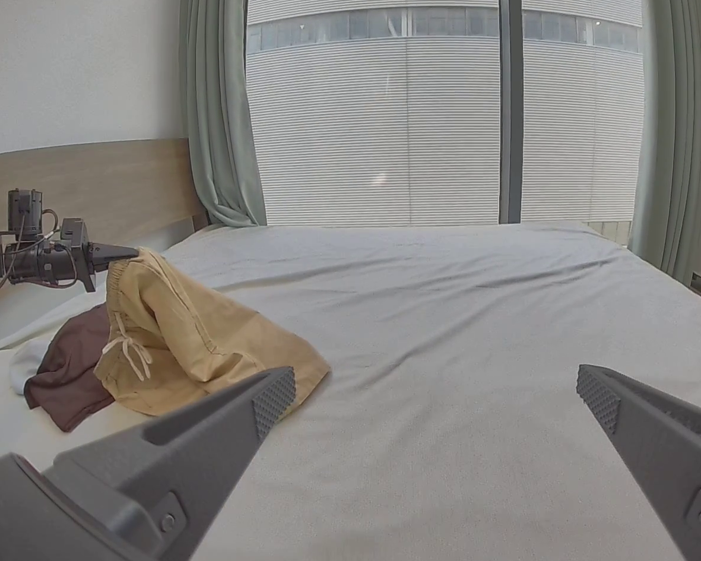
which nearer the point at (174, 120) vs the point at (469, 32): the point at (469, 32)
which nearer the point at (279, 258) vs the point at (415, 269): the point at (415, 269)
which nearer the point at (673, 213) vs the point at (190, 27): the point at (673, 213)
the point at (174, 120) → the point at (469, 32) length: 155 centimeters
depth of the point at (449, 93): 125 centimeters
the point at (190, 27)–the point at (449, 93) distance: 139 centimeters
